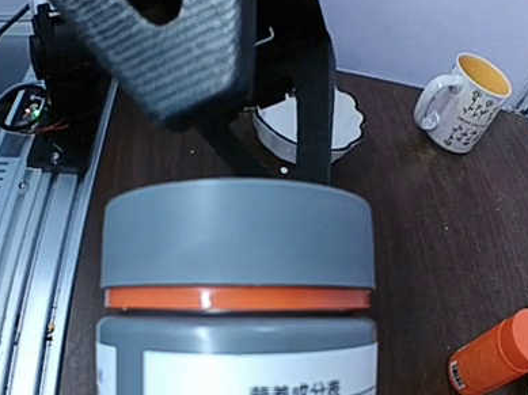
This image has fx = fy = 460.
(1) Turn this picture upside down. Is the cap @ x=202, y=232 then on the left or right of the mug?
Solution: right
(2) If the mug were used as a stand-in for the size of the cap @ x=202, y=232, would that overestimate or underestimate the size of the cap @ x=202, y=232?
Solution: overestimate
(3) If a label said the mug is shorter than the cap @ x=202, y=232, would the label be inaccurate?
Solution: yes
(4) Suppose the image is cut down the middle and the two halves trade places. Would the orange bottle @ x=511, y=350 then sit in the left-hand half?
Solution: yes
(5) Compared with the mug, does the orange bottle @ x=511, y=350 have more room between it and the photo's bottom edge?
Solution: no
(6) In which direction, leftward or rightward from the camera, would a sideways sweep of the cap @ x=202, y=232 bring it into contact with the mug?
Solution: rightward
